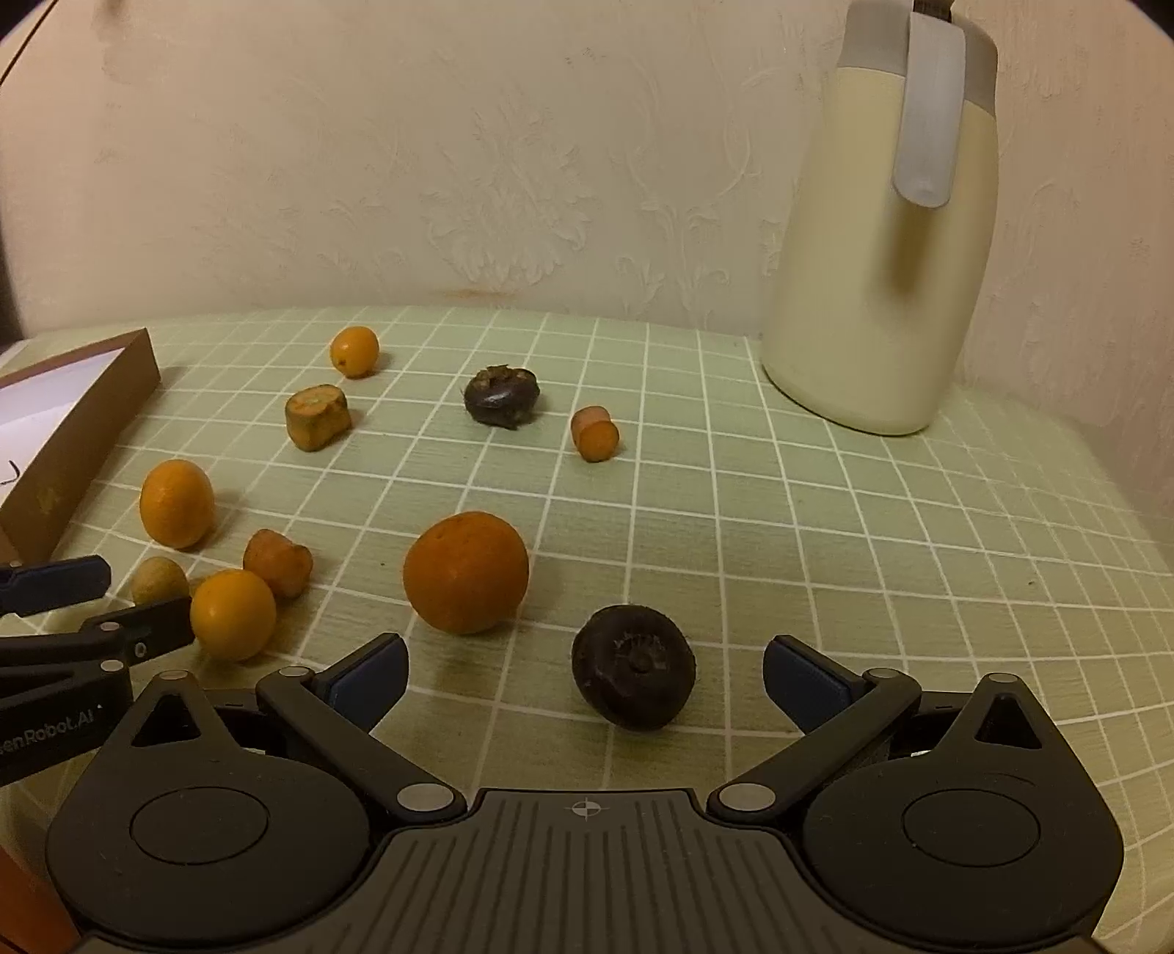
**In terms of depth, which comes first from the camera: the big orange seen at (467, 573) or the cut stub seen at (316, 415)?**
The big orange is the nearer one.

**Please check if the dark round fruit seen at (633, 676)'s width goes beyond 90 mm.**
No

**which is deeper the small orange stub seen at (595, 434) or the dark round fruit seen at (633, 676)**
That's the small orange stub.

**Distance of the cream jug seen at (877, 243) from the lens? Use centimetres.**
The cream jug seen at (877, 243) sits about 23 cm away.

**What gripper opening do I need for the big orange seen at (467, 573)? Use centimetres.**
My estimate is 4 cm.

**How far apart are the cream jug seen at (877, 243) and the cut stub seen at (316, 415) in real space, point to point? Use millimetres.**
Somewhere around 304 mm.

